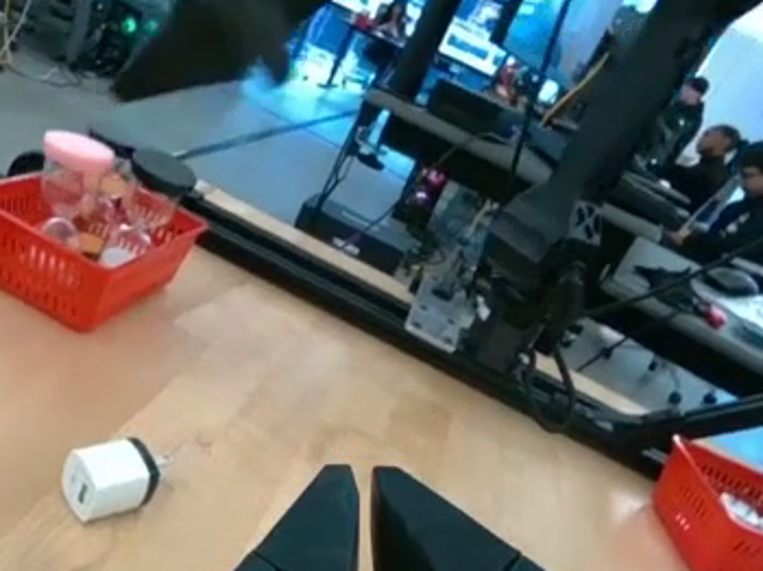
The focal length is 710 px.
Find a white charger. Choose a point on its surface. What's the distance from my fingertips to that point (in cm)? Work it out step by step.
Where the fingertips would meet: pixel (361, 491), depth ≈ 11.0 cm
White charger: pixel (112, 469), depth ≈ 32.1 cm
Ahead = object depth − fingertip depth = 32.1 − 11.0 = 21.1 cm
Right of the fingertips ≈ -9.3 cm
Down from the fingertips ≈ 2.7 cm
Distance = √(ahead² + right² + down²) = √(21.1² + (-9.3)² + 2.7²) = 23.2 cm
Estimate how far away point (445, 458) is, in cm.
51.0
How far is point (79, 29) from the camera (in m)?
4.227
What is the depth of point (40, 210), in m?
0.482
